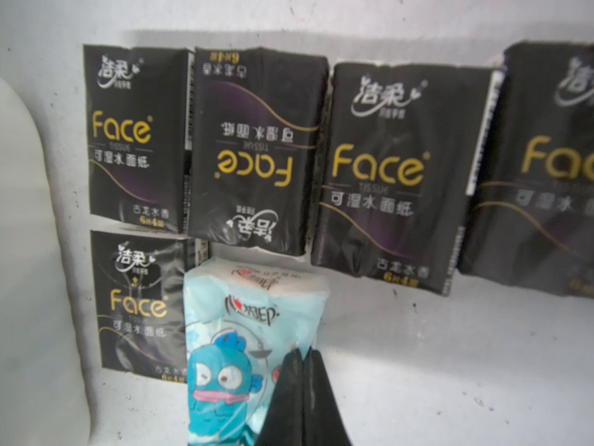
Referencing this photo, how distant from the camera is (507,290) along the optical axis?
3.67 inches

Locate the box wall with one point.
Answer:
(1,232)

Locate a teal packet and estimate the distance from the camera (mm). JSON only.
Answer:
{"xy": [234, 346], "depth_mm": 90}

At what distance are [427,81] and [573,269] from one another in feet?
0.210

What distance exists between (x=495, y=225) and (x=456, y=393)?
0.074 metres

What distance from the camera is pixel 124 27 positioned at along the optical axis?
111 millimetres

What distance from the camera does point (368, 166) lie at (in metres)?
0.076

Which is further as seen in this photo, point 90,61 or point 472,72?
point 90,61

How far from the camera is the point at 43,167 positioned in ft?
0.414

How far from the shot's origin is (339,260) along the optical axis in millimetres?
84

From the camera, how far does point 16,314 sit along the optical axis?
116 millimetres

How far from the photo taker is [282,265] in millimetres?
112

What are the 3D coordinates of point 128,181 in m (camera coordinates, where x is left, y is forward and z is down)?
(0.065, 0.098, -0.015)

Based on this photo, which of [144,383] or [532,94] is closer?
[532,94]

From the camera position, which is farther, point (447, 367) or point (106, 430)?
point (106, 430)

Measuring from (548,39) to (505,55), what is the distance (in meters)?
0.028

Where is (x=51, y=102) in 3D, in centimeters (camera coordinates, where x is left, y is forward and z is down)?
(12.0, 12.5, -5.5)

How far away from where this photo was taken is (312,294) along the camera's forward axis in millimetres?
91

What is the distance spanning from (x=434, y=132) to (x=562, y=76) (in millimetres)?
32
